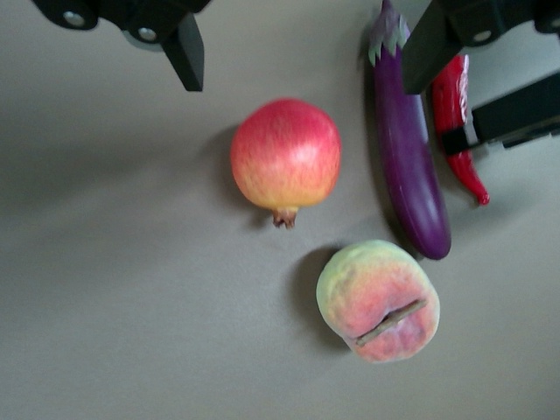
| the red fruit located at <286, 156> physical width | 8 cm |
